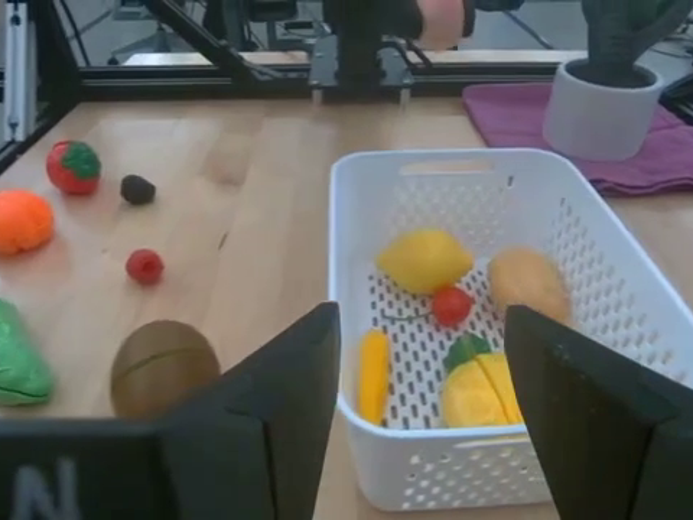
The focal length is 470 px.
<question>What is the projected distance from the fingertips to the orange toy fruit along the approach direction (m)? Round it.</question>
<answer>0.23m</answer>
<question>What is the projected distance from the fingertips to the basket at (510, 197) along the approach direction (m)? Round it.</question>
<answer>0.22m</answer>
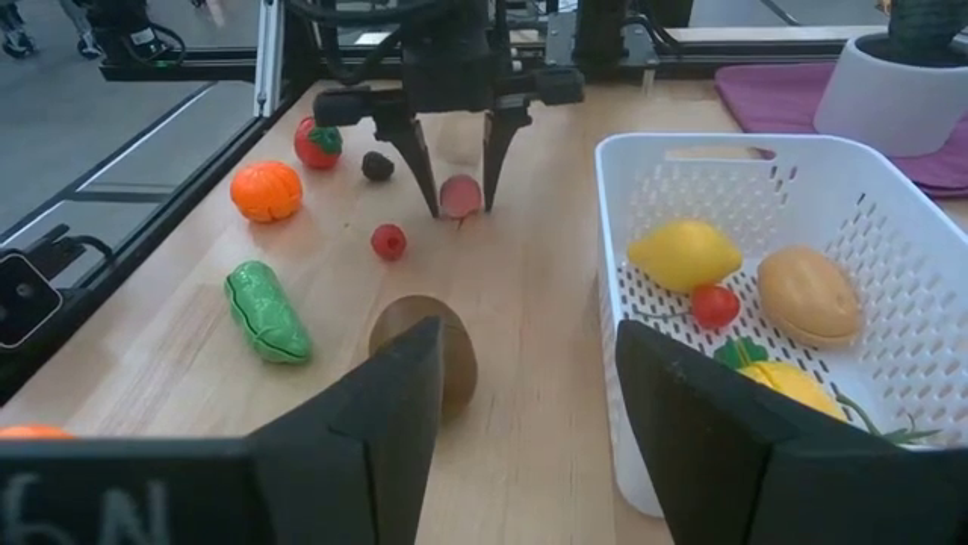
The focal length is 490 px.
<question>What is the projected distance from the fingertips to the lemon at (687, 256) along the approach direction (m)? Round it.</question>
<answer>0.17m</answer>
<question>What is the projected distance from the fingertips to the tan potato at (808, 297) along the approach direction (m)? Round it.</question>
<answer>0.14m</answer>
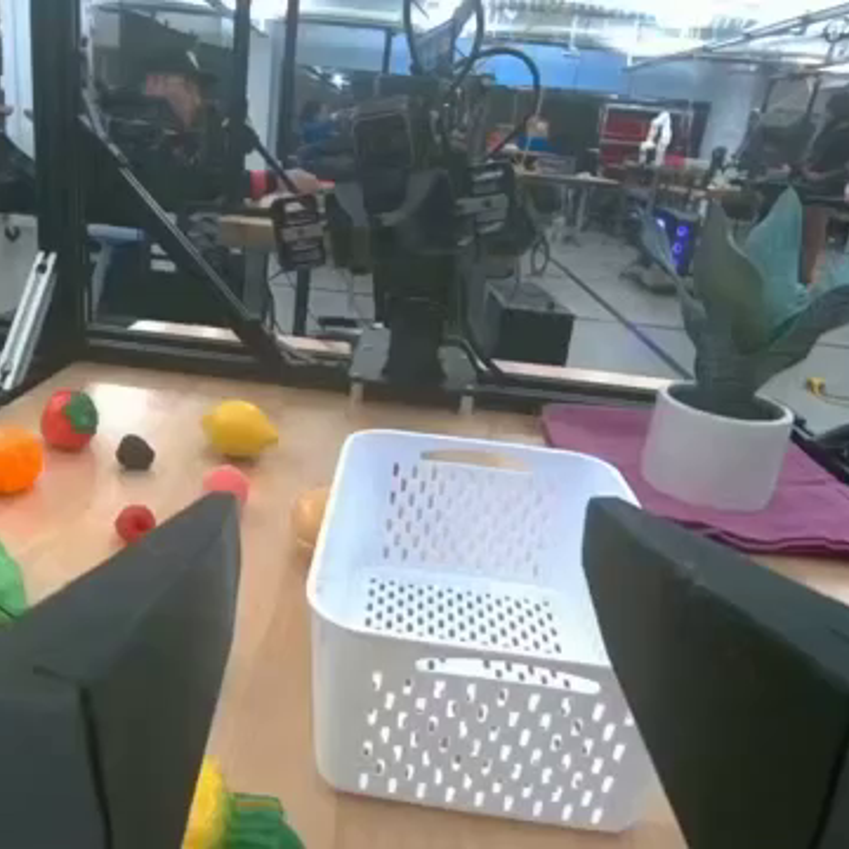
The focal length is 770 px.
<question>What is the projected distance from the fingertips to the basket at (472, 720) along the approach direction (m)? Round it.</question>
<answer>0.12m</answer>
